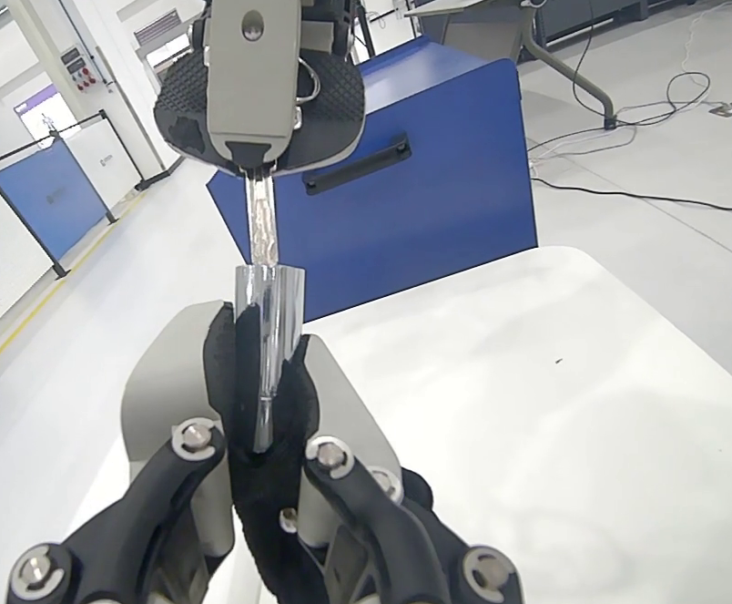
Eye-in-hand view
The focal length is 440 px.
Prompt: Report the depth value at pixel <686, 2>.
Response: 398.9 centimeters

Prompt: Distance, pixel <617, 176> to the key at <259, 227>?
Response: 223.6 centimeters

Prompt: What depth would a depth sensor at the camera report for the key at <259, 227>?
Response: 12.2 centimeters

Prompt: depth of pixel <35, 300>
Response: 350.6 centimeters

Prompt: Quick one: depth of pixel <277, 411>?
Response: 10.6 centimeters

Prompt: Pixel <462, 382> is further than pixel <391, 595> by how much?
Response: 38.9 centimeters

